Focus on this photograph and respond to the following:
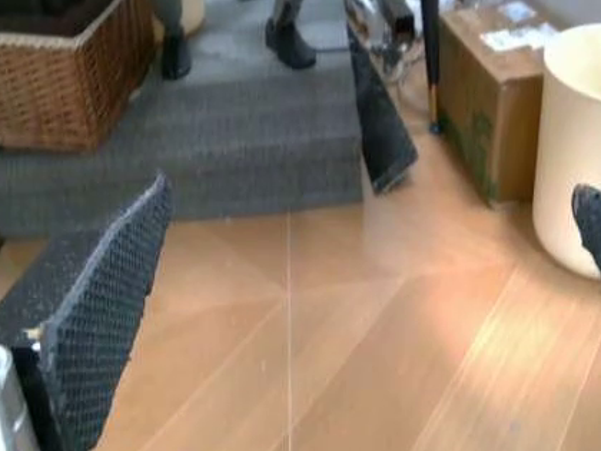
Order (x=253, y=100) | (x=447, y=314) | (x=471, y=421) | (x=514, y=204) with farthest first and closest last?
1. (x=253, y=100)
2. (x=514, y=204)
3. (x=447, y=314)
4. (x=471, y=421)

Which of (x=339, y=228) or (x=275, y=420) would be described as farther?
(x=339, y=228)

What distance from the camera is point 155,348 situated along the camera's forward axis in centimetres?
77.6

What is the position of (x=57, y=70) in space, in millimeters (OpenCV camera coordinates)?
(-464, -223, 893)

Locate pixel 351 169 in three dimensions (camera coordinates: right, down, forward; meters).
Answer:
(0.102, -0.085, 0.918)

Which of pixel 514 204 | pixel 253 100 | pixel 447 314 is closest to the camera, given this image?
pixel 447 314

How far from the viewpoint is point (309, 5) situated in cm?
137.9

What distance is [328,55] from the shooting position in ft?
3.746

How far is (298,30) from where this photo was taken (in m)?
1.159

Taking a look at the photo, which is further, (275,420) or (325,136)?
(325,136)

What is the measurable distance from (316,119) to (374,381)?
0.436 metres

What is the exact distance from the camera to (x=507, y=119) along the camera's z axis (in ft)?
2.598

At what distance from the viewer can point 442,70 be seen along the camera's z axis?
101.7 cm

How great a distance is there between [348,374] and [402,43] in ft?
2.434

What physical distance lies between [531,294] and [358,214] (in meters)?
0.333

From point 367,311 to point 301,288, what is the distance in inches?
4.77

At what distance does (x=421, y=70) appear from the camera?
4.099 ft

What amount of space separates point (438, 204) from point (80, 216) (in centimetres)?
73.3

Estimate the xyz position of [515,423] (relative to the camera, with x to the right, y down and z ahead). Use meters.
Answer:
(0.285, 0.195, 0.609)

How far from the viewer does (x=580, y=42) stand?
29.08 inches

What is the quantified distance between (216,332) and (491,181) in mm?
537

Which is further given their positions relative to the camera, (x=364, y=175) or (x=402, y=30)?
(x=402, y=30)

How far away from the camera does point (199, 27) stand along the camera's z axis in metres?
1.375
